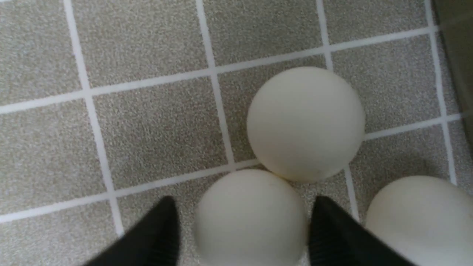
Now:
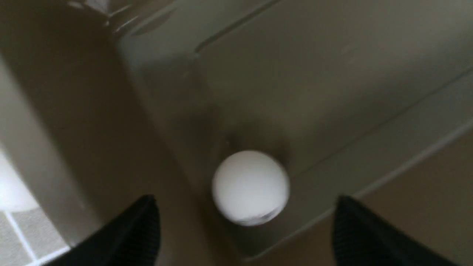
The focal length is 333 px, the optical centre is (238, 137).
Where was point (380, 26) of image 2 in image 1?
out of view
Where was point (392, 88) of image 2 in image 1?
out of view
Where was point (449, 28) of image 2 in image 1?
out of view
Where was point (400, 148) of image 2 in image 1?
out of view
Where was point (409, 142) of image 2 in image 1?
out of view
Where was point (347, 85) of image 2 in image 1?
out of view
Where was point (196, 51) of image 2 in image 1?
out of view
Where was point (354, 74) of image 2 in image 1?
out of view
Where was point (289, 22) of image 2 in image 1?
out of view
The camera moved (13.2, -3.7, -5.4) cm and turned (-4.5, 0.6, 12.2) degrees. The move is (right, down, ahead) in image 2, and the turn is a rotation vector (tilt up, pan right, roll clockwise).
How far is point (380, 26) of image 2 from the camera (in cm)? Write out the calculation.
Match in image 1: out of view, so can't triangulate
Depth: about 21.0 cm
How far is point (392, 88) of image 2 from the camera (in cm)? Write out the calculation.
Match in image 1: out of view, so can't triangulate
Depth: about 21.5 cm
